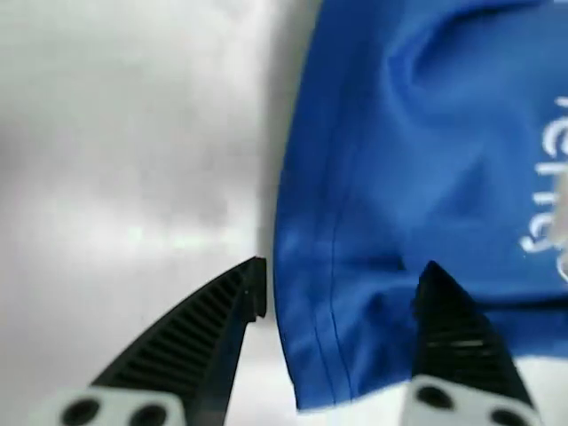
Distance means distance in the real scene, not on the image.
distance the spot at [323, 357] to the spot at [553, 343]: 9.0 cm
distance the spot at [390, 109] to the spot at [399, 275]: 5.7 cm
distance the spot at [548, 97] to the spot at [454, 160]: 3.0 cm
the spot at [548, 97] depth value: 11.4 cm
farther one between the spot at [553, 343] and the spot at [230, 81]: the spot at [553, 343]
